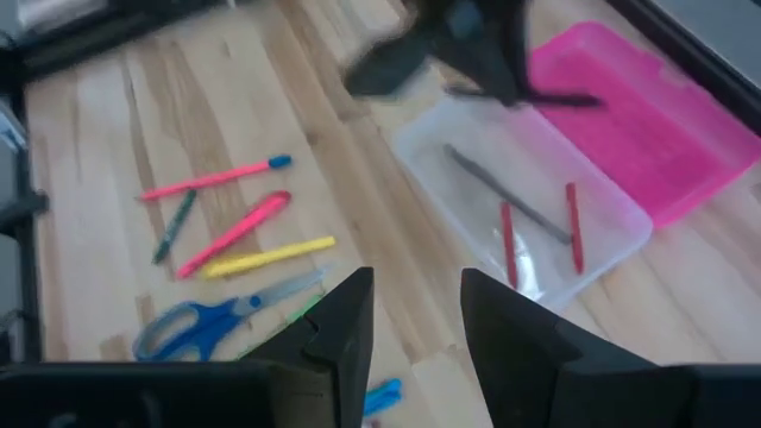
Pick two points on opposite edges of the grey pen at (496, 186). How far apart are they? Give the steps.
Actual size ~ 15.3 cm
Edges: (445, 147), (570, 242)
Size in pixels = sqrt((570 - 445)**2 + (242 - 147)**2) = 157 px
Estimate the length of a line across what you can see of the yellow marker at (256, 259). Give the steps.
Actual size ~ 13.8 cm
Edges: (201, 272), (334, 243)
Size in pixels = sqrt((334 - 201)**2 + (272 - 243)**2) = 136 px
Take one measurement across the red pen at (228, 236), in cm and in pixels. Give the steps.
Actual size ~ 13.7 cm
Edges: (177, 275), (287, 193)
Size in pixels = sqrt((287 - 177)**2 + (275 - 193)**2) = 137 px
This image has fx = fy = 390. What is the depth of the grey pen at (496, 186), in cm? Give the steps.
Distance = focal length * actual size / size in pixels = 390 * 15.3 / 157 = 38.0 cm
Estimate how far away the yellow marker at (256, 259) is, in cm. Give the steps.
Distance = focal length * actual size / size in pixels = 390 * 13.8 / 136 = 39.6 cm
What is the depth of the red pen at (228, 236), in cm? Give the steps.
Distance = focal length * actual size / size in pixels = 390 * 13.7 / 137 = 39.0 cm
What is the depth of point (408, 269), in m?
0.367
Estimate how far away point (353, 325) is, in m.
0.072
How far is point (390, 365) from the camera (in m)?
0.335
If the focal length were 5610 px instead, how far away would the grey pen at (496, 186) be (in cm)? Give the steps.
Distance = focal length * actual size / size in pixels = 5610 * 15.3 / 157 = 546.7 cm
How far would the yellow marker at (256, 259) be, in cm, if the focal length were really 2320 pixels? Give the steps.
Distance = focal length * actual size / size in pixels = 2320 * 13.8 / 136 = 235.4 cm
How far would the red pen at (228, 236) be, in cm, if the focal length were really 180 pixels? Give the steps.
Distance = focal length * actual size / size in pixels = 180 * 13.7 / 137 = 18.0 cm
